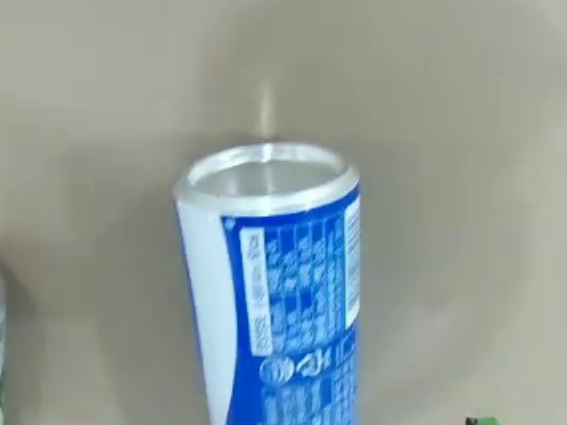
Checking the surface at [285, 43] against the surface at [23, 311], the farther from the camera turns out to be the surface at [23, 311].
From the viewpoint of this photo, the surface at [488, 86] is 18 centimeters away.
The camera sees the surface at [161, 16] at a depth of 17 centimeters.
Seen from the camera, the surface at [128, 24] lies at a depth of 17 centimeters.
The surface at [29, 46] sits 17 centimeters from the camera.
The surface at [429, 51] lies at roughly 18 centimeters from the camera.
